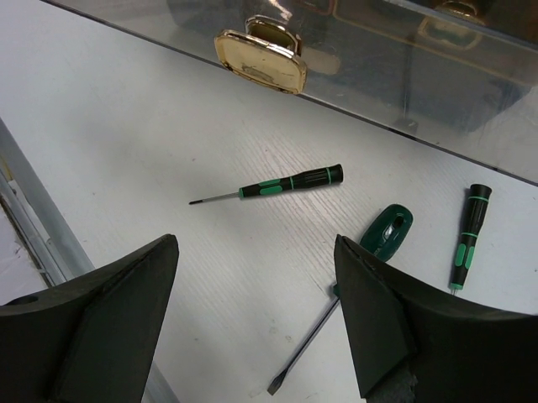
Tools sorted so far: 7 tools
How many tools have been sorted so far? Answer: 7 tools
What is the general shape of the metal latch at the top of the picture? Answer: It is roughly rectangular with rounded corners.
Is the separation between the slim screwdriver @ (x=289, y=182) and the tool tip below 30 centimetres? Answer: yes
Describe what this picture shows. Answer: Two dark gripper fingers reach over a white surface where three screwdrivers with green on their handles lie near a clear case with a gold-colored latch.
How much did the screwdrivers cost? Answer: The photo doesn't show a price, so I can't tell what they cost.
